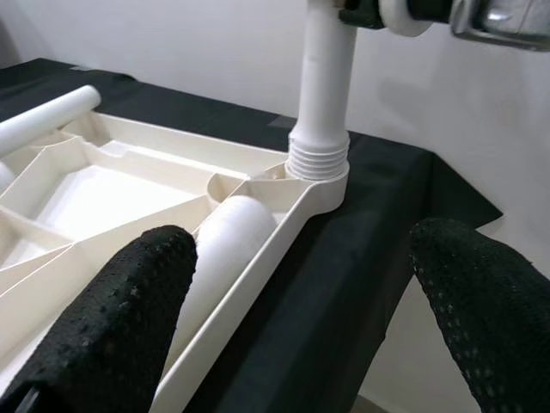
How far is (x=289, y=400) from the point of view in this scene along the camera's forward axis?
208 mm

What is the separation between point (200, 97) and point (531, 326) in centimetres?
54.7

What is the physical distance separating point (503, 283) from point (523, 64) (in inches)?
12.53

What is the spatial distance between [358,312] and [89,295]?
22.8 cm

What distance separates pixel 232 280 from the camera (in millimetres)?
230

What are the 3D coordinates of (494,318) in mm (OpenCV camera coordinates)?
(42, 22, 67)

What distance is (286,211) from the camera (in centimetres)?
31.5

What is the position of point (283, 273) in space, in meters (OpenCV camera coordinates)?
(0.003, 0.050, 0.264)

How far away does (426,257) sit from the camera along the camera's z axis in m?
0.091

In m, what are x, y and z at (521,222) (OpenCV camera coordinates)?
(0.261, 0.017, 0.376)

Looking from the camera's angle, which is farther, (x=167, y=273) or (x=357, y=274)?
(x=357, y=274)

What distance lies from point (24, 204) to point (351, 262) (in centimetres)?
30.8

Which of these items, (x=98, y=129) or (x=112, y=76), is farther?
(x=112, y=76)

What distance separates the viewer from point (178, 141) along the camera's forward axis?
39.2 cm

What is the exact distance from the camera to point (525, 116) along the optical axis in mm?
322

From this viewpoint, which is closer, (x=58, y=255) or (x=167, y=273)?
(x=167, y=273)

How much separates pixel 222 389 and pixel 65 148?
33.8 cm

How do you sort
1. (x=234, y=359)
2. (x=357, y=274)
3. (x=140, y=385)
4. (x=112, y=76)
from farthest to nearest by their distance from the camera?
(x=112, y=76), (x=357, y=274), (x=234, y=359), (x=140, y=385)

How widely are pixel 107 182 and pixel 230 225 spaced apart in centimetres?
20.0

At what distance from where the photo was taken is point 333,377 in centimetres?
23.8

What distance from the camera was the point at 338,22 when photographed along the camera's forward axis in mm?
236

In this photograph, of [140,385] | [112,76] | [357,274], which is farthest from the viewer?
[112,76]

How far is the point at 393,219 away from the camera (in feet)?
1.078
